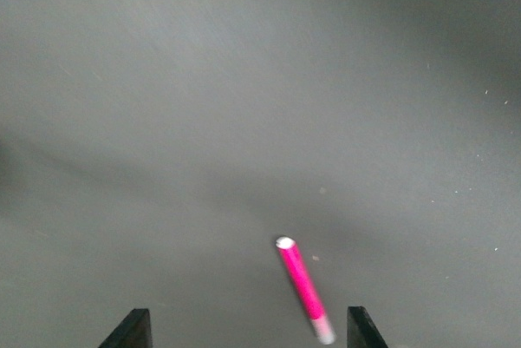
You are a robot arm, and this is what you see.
The along-axis distance from the fingertips to the pink marker @ [287, 246] works out to 172mm.
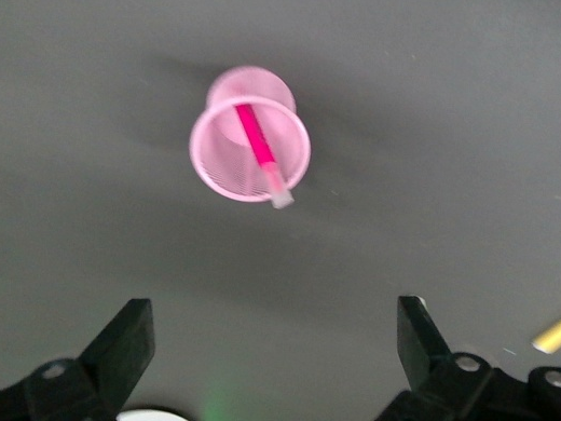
The along-axis distance from the fingertips to the pink marker @ [282, 199] works out to 173mm.
